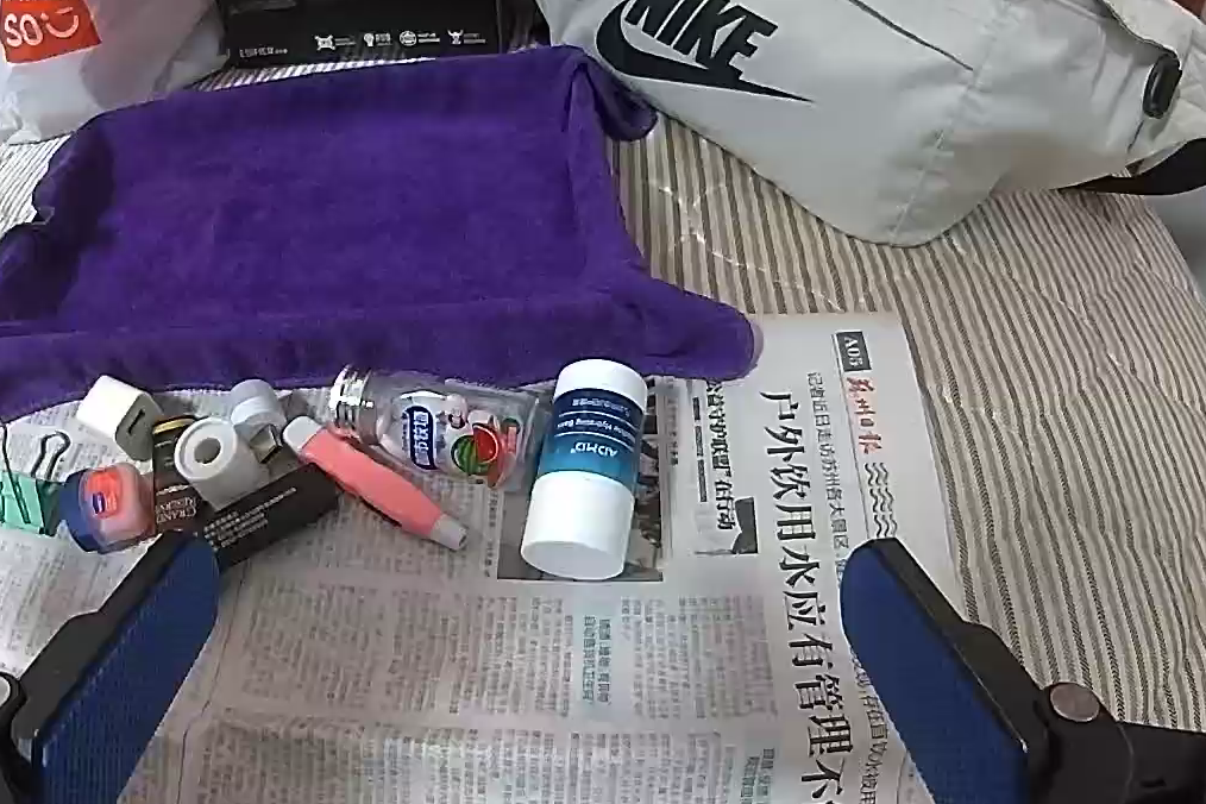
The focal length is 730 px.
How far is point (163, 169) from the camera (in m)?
0.418
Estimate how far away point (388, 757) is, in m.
0.200
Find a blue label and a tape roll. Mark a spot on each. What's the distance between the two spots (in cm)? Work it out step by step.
Blue label: at (598, 425), depth ≈ 25.2 cm
Tape roll: at (221, 468), depth ≈ 25.3 cm
Gap across the image ≈ 14.0 cm
Depth gap = 25.3 - 25.2 = 0.1 cm
Distance = √(gap across the image² + depth gap²) = √(14.0² + 0.1²) = 14.0 cm
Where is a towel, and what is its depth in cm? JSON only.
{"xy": [394, 215], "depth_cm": 37.4}
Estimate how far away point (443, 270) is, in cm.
34.6
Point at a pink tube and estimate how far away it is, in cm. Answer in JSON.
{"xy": [308, 441], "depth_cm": 27.9}
